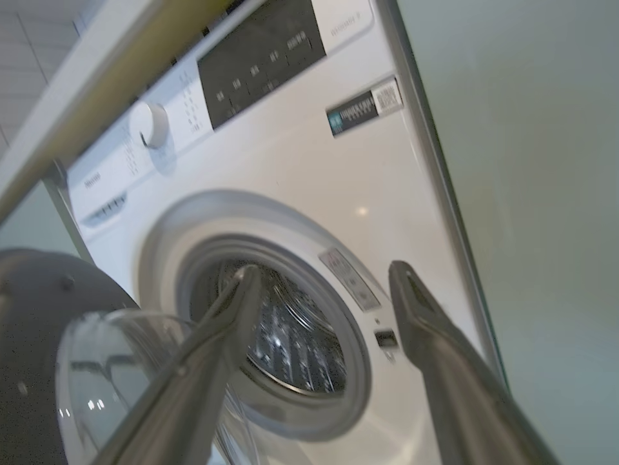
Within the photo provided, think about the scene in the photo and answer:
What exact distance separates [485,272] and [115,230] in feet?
1.71

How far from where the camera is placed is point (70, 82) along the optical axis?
15.49 inches

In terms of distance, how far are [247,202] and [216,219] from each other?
0.06 metres

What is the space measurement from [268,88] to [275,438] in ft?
1.67

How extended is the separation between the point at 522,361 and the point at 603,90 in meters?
0.22

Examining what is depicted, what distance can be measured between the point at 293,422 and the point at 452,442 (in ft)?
1.60

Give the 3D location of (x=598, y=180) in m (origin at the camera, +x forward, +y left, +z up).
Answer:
(0.199, -0.196, 0.035)

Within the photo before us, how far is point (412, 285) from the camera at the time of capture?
0.09 m

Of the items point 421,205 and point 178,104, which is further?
point 178,104

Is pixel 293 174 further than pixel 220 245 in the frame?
No

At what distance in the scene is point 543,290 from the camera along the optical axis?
0.24 meters

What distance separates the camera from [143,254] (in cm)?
48.4

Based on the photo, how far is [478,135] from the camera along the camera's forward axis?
22.7 cm

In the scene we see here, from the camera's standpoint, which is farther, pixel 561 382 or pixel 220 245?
pixel 220 245

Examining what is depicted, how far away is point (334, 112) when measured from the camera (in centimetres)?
27.5

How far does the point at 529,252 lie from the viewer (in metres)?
0.23

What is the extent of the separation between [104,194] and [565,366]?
0.61m

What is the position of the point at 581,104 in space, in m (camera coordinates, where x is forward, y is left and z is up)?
(0.193, -0.178, 0.084)

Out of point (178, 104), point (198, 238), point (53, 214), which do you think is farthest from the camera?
point (53, 214)

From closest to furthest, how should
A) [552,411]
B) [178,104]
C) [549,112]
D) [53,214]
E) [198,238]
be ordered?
1. [549,112]
2. [552,411]
3. [178,104]
4. [198,238]
5. [53,214]

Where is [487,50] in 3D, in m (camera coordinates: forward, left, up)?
(0.208, -0.123, 0.126)

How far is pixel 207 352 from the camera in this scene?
74mm

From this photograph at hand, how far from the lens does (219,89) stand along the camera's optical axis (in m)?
0.33
